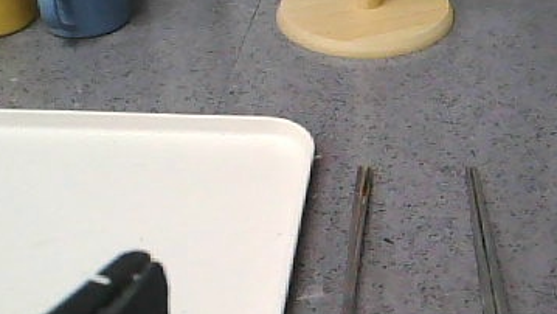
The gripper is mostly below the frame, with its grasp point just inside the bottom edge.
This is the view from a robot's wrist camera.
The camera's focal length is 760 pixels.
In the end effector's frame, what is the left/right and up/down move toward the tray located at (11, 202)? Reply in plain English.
The sideways and vertical offset from the gripper's axis to the tray located at (11, 202) is 21.4 centimeters to the left and 14.1 centimeters down.

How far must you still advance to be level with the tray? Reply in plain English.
Moving straight along its axis, the tool tip reaches the level of the tray after 28.6 centimeters.

